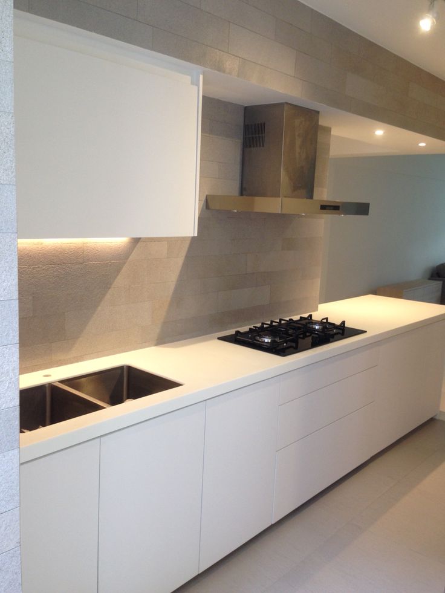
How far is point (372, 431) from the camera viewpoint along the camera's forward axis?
11.0ft

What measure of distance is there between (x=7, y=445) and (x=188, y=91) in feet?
4.93

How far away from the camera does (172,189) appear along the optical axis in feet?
7.03

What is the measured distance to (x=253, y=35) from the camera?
2484 mm

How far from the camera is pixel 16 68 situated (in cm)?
158

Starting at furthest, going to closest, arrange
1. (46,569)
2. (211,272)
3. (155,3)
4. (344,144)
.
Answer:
(344,144) → (211,272) → (155,3) → (46,569)

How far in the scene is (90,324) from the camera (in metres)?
2.39

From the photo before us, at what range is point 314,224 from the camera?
3.68m

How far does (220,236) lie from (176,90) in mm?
1011

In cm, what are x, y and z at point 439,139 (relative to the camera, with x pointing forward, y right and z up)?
(420, 165, 119)

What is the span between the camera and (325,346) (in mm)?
2836

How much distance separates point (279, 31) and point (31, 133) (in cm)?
150

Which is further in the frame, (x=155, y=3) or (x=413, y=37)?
(x=413, y=37)

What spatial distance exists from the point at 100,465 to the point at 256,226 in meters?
1.80

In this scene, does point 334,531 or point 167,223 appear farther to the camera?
point 334,531

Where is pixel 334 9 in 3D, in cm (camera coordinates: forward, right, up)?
(282, 57, 146)

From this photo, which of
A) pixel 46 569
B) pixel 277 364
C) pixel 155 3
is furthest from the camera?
pixel 277 364

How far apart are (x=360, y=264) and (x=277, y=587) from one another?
5.20 m

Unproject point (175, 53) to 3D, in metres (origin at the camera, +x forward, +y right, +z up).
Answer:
(2.14, -0.18, 0.94)

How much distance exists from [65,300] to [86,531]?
90 cm

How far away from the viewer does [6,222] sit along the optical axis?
3.65 feet

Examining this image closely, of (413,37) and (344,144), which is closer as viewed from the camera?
(413,37)

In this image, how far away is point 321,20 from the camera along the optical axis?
288 cm
